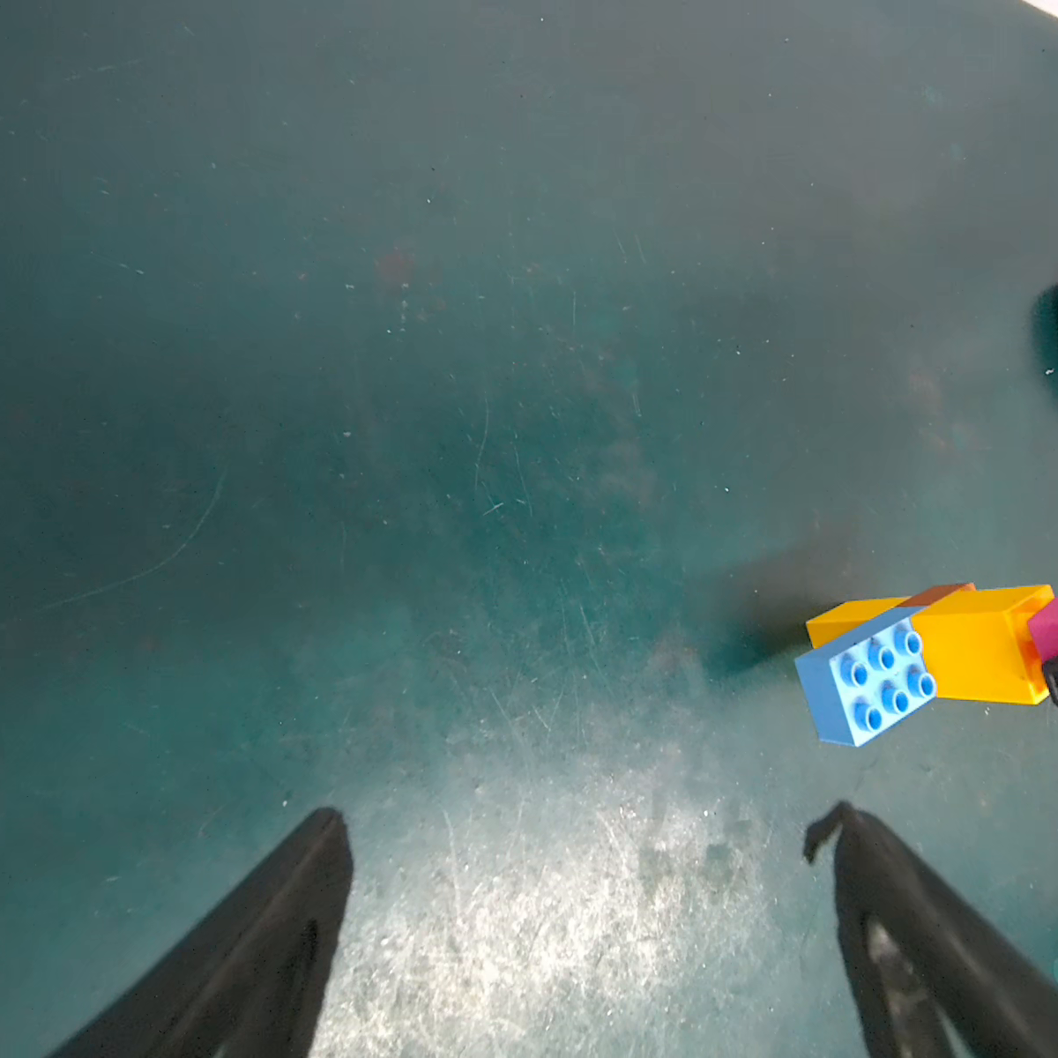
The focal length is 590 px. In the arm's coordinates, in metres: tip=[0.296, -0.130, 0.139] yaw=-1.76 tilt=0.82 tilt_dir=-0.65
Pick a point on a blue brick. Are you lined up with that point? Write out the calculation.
Blue brick: at (865, 677)
Going straight down, the gripper lands at: (436, 758)
Error right in the image: about 0.141 m
Error up in the image: about 0.024 m
Image right, in the arm's axes = (cos(yaw), sin(yaw)) = (cos(-1.76), sin(-1.76)) = (-0.188, -0.982)
Image up, in the arm's axes = (-sin(yaw), cos(yaw)) = (0.982, -0.188)
Move = error right * image right + error up * image up = 0.141 * (-0.188, -0.982) + 0.024 * (0.982, -0.188) = (-0.003, -0.143) m
Goal = tip + move = (0.296, -0.130) + (-0.003, -0.143) = (0.293, -0.273) m
Distance to move = sqrt((-0.003)^2 + (-0.143)^2) = 0.143 m
Lined up (within 0.02 m)? 0.143 >= 0.02, so no
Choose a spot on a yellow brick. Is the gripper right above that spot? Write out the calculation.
Yellow brick: at (982, 655)
Going straight down, the gripper lands at: (436, 758)
Error right in the image: about 0.174 m
Error up in the image: about 0.031 m
Image right, in the arm's axes = (cos(yaw), sin(yaw)) = (cos(-1.76), sin(-1.76)) = (-0.188, -0.982)
Image up, in the arm's axes = (-sin(yaw), cos(yaw)) = (0.982, -0.188)
Move = error right * image right + error up * image up = 0.174 * (-0.188, -0.982) + 0.031 * (0.982, -0.188) = (-0.002, -0.177) m
Goal = tip + move = (0.296, -0.130) + (-0.002, -0.177) = (0.294, -0.307) m
Distance to move = sqrt((-0.002)^2 + (-0.177)^2) = 0.177 m
Lined up (within 0.02 m)? 0.177 >= 0.02, so no
